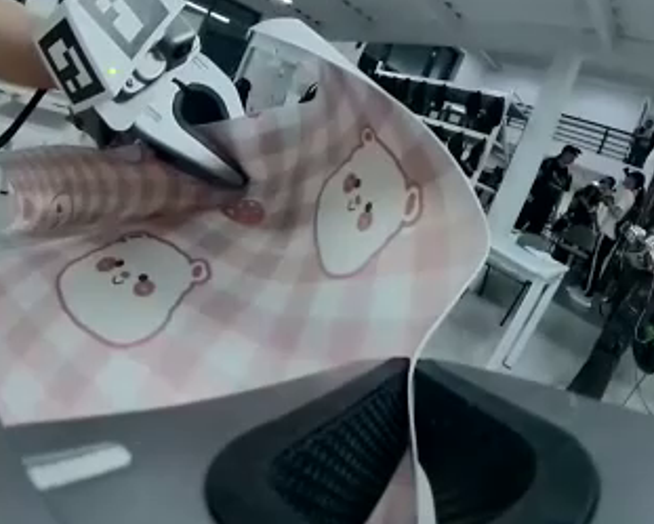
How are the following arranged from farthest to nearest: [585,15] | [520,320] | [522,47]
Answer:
[522,47] → [585,15] → [520,320]

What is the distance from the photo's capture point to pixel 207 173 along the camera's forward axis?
0.869ft

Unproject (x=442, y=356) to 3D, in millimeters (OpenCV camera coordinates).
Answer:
(675, 598, 1844)

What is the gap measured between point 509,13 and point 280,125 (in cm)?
376.2

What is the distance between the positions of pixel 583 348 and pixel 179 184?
3174 mm

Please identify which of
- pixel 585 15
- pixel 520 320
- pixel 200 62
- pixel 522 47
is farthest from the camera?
pixel 522 47

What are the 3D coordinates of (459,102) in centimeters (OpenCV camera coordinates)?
(123.6, -154.8, 261.8)

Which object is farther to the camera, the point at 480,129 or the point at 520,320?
the point at 480,129

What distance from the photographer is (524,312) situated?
1322 millimetres

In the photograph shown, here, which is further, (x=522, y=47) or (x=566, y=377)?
(x=522, y=47)

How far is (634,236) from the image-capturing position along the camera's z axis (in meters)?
1.182

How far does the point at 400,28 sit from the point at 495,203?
3226 millimetres

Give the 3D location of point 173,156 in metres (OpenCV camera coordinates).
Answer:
(-0.127, -0.079, 0.247)

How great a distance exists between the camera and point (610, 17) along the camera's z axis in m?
1.427

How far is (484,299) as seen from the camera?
9.143ft

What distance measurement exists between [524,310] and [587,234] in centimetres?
303.9

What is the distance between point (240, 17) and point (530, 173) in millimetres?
6283

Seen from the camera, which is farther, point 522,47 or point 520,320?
point 522,47

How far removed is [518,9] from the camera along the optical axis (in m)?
2.185

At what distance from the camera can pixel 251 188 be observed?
282mm

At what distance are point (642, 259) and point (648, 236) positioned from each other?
0.146 m

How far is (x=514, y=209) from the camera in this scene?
2.720 metres

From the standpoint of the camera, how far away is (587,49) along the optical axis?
6.181 feet
